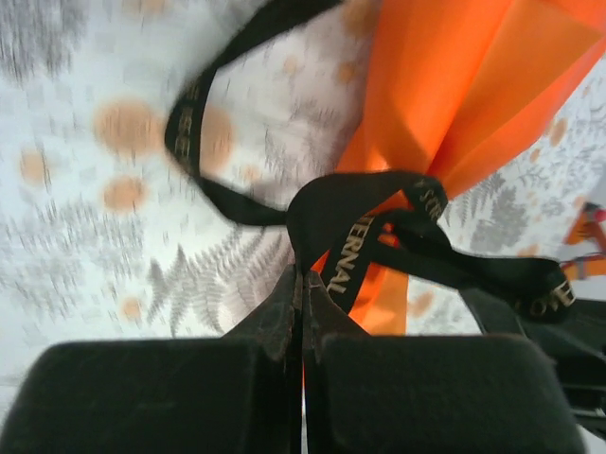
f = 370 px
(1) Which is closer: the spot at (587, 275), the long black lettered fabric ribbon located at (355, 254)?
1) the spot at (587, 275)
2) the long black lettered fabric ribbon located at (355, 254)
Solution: 2)
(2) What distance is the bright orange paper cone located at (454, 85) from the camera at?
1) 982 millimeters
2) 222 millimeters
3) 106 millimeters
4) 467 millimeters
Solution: 2)
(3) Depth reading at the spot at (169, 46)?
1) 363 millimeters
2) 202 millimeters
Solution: 2)
